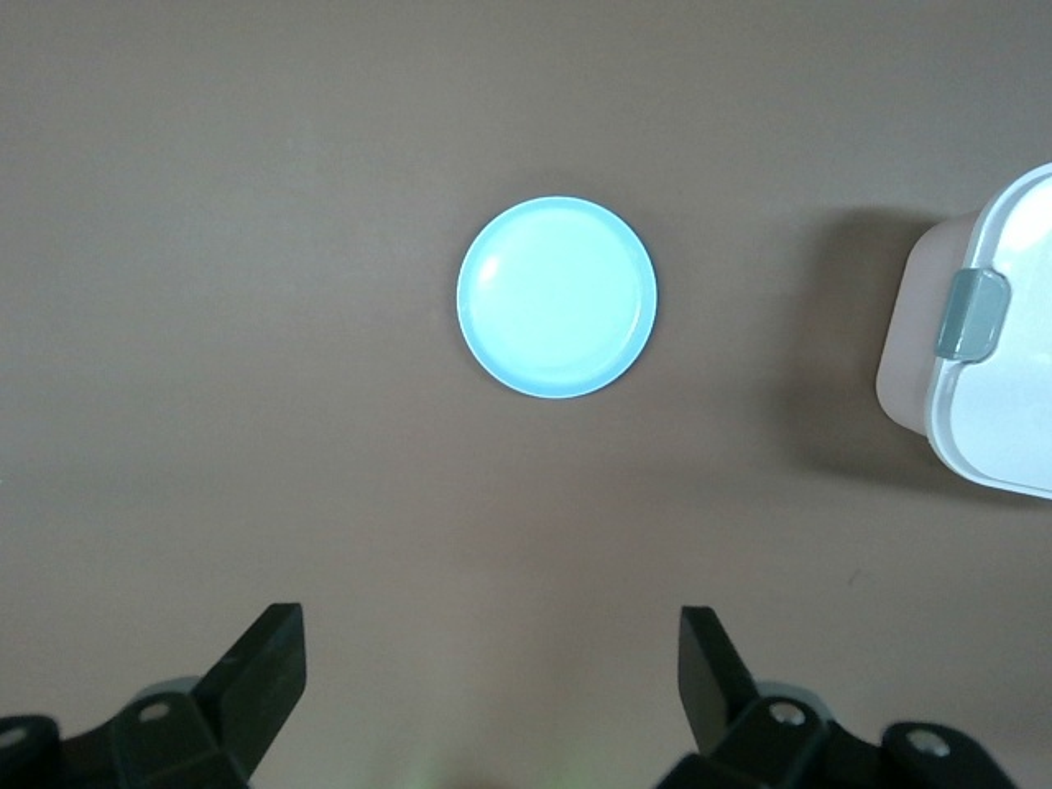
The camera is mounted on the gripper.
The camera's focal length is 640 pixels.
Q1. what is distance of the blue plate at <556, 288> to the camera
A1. Around 60.1 centimeters.

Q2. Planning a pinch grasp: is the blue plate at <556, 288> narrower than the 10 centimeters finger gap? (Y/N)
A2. N.

